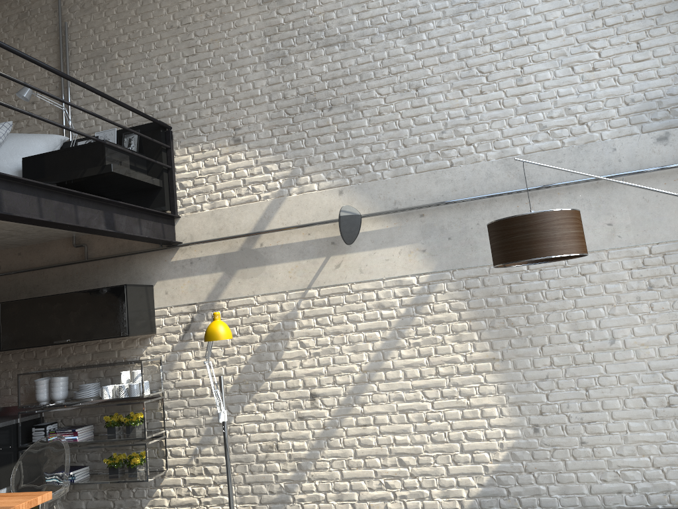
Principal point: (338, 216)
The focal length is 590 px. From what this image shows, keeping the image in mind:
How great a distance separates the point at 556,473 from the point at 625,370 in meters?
0.86

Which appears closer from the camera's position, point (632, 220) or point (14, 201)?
point (14, 201)

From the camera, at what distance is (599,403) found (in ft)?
13.3

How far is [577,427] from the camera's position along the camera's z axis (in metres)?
4.06

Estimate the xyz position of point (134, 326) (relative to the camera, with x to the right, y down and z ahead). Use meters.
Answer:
(-1.68, 0.90, 4.81)

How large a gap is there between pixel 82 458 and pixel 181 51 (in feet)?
12.2

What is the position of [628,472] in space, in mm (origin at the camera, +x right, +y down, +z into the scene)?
(1948, 1719, 3940)

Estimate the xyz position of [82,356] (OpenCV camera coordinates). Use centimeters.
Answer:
(-231, 126, 526)

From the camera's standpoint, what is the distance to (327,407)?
4577 millimetres

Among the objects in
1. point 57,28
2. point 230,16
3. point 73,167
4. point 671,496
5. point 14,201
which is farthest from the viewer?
point 57,28

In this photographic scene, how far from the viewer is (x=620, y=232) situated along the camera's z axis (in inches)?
163

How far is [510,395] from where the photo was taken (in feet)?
13.8

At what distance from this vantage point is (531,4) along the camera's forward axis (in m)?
4.54

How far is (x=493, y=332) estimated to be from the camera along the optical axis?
14.1 feet

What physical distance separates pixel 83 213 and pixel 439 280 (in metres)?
2.62

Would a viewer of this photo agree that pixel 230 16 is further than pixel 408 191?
Yes

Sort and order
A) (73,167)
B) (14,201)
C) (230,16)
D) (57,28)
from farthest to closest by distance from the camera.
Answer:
1. (57,28)
2. (230,16)
3. (73,167)
4. (14,201)

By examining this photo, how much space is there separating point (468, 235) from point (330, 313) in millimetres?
1240

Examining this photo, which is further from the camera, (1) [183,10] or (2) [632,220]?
(1) [183,10]

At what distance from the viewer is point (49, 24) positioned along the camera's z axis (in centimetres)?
589

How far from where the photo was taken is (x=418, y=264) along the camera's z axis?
14.8ft

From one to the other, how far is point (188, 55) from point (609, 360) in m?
4.29

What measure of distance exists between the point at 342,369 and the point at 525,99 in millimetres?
2509
